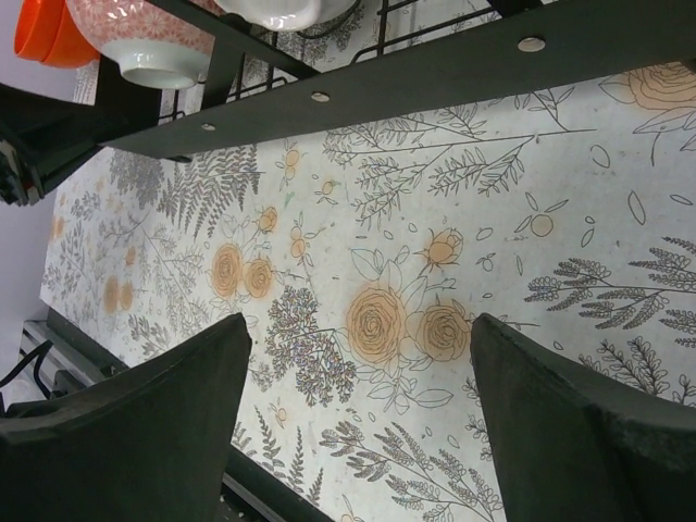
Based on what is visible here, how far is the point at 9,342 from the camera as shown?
0.70 meters

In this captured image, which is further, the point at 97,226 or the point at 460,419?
the point at 97,226

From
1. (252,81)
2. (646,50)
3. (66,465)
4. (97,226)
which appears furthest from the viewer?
(97,226)

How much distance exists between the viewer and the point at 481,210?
210 mm

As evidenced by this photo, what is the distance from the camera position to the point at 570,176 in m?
0.18

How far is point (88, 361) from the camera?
0.53 meters

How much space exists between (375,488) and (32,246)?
68.4 cm

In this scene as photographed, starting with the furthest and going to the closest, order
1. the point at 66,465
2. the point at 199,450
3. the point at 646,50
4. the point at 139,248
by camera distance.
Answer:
1. the point at 139,248
2. the point at 646,50
3. the point at 199,450
4. the point at 66,465

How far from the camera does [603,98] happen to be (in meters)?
0.18

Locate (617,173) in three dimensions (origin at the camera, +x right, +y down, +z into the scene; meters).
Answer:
(0.101, -0.033, 0.172)

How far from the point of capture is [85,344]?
0.54 meters

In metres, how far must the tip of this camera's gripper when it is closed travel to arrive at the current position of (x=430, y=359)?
0.08

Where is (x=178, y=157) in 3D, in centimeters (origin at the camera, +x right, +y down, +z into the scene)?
(-14.3, -8.8, 40.3)

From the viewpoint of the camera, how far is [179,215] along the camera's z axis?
16.02 inches

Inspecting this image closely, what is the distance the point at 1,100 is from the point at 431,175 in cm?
30.6

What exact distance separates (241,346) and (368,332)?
0.12m

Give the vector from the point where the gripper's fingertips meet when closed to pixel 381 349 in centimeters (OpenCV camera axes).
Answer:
(1.4, 2.5, 9.1)

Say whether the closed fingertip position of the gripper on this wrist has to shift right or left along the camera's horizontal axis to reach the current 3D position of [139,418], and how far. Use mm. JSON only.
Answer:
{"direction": "left", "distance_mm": 38}

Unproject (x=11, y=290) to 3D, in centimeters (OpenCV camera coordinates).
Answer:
(-49.1, 4.4, 69.4)

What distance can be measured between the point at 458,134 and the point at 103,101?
11.96 inches

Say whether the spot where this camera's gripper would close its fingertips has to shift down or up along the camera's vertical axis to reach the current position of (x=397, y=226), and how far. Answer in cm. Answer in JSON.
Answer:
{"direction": "up", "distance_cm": 3.8}

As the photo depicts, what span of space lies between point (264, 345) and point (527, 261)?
7.09 inches

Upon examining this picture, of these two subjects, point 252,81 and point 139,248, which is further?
point 139,248

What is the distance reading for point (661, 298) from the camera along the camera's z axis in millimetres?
158

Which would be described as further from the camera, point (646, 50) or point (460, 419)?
point (460, 419)

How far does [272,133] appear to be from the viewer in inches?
11.31

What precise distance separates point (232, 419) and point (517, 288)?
0.12 m
